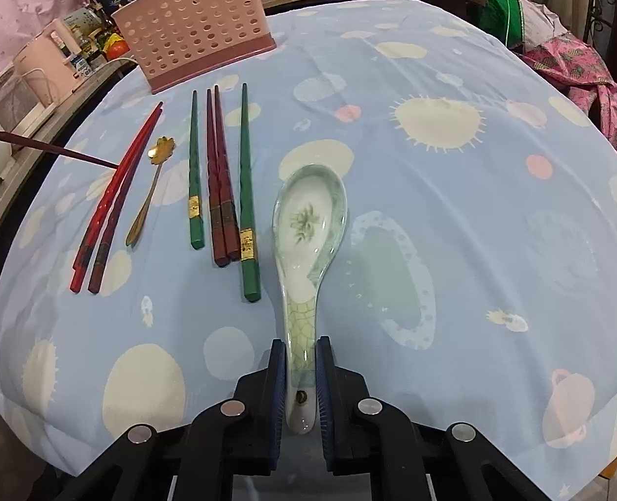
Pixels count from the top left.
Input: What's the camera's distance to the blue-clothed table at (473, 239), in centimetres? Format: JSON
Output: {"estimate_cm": 13.3}
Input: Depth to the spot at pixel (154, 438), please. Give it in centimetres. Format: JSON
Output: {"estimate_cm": 5.7}
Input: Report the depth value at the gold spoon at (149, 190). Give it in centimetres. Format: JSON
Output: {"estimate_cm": 21.4}
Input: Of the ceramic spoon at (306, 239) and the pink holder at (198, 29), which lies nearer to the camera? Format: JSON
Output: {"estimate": "ceramic spoon"}
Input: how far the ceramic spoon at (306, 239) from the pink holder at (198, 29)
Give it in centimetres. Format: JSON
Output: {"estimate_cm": 34.0}
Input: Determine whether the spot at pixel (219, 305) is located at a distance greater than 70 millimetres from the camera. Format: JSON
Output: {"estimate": true}
